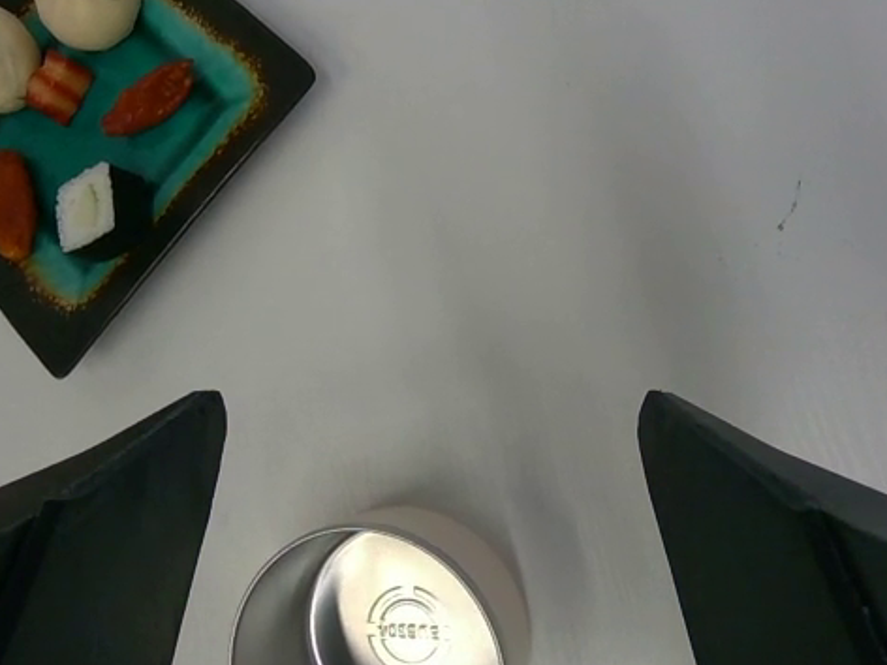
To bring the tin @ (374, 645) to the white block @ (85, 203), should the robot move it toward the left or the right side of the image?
left
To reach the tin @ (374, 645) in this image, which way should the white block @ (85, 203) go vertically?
down
